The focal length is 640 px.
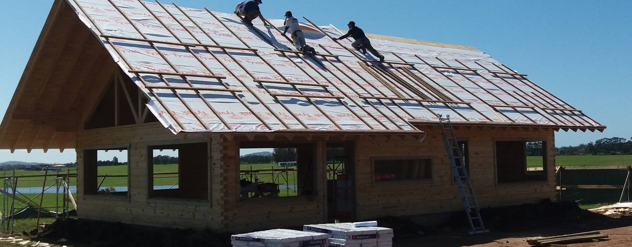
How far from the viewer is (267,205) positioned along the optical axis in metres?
11.6

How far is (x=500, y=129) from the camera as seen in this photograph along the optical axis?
51.3ft

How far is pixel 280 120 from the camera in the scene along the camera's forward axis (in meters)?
11.2

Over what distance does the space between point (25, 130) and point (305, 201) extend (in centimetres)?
876

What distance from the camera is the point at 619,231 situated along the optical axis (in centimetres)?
1287

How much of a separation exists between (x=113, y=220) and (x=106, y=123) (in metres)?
2.38

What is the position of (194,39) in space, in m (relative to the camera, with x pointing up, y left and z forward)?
(1.88, 2.71, 14.30)

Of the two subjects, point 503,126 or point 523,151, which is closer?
point 503,126

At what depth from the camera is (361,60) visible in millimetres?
16797

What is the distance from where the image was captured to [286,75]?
45.1 ft

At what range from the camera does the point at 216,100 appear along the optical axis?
11469mm

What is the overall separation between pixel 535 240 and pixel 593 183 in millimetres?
12610

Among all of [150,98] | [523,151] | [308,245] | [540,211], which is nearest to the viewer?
[308,245]

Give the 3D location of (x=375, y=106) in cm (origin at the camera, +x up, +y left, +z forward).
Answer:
(36, -126, 1348)

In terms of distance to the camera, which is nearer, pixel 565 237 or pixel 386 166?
pixel 565 237

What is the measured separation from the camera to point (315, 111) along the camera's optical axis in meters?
12.2

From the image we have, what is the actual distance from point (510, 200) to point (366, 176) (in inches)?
185

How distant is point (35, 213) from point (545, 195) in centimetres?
1564

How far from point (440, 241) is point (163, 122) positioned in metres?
5.51

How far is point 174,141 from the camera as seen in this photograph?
12219mm

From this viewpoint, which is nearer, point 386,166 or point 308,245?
point 308,245

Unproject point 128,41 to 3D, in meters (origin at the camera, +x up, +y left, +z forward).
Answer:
(1.66, 3.79, 12.91)

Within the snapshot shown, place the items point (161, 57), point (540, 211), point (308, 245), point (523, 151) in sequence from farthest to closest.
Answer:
point (523, 151) > point (540, 211) > point (161, 57) > point (308, 245)
